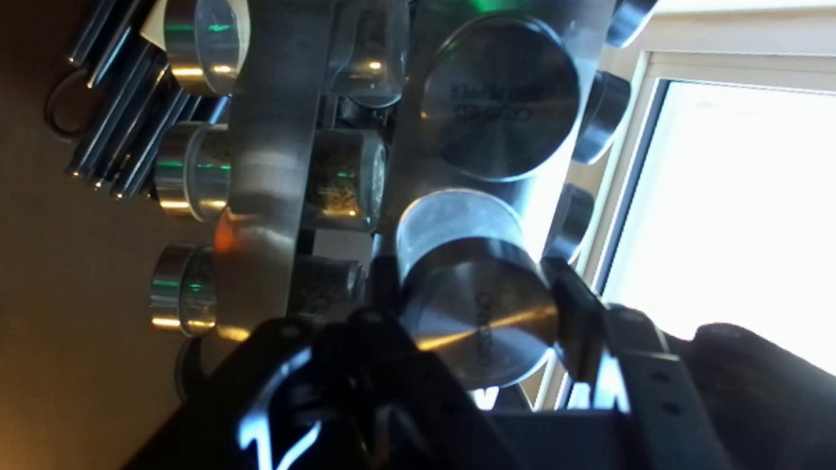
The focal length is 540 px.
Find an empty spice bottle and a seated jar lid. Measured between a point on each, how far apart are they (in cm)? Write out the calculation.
Empty spice bottle: at (480, 317), depth ≈ 14.2 cm
Seated jar lid: at (502, 97), depth ≈ 16.5 cm
Gap across the image ≈ 6.5 cm
Depth gap = 16.5 - 14.2 = 2.3 cm
Total distance = sqrt(gap across the image^2 + depth gap^2) = sqrt(6.5^2 + 2.3^2) = 6.9 cm
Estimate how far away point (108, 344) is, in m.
0.593
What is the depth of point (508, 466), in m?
0.073
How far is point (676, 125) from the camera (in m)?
0.587
